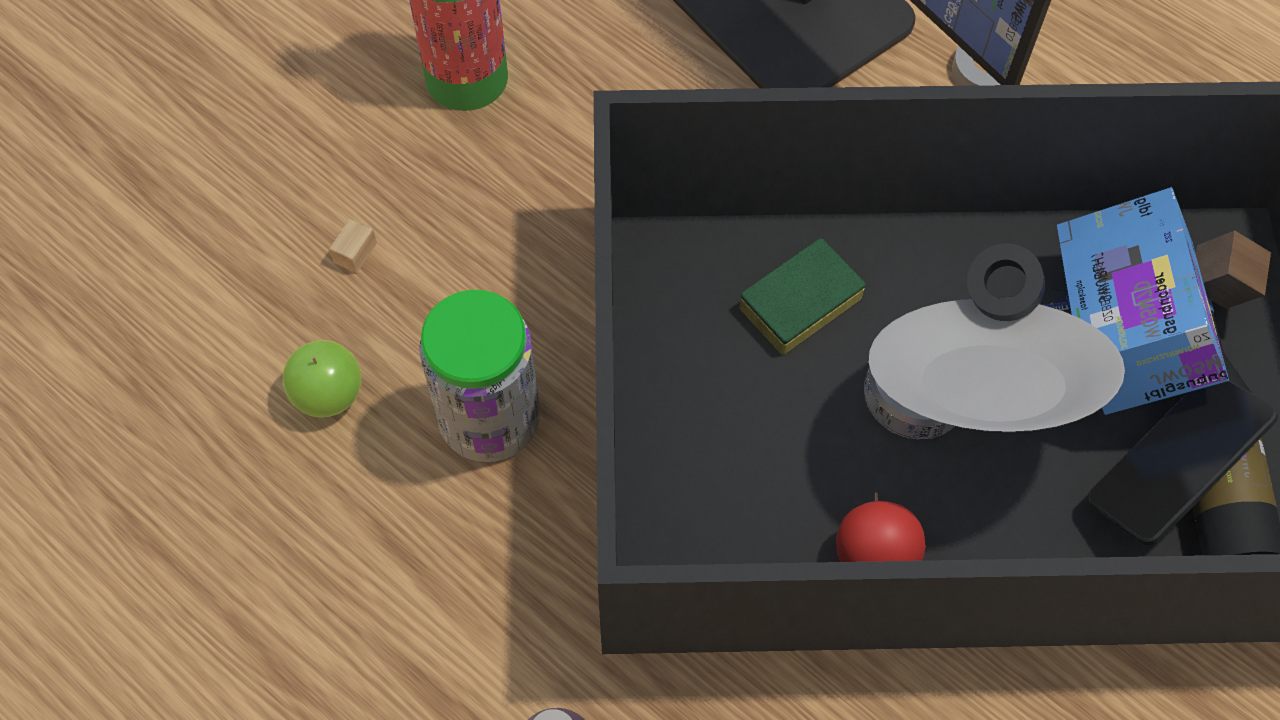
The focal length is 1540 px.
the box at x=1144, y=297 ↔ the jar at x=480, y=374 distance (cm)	51
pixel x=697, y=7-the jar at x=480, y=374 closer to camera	jar at x=480, y=374
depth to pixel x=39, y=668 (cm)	116
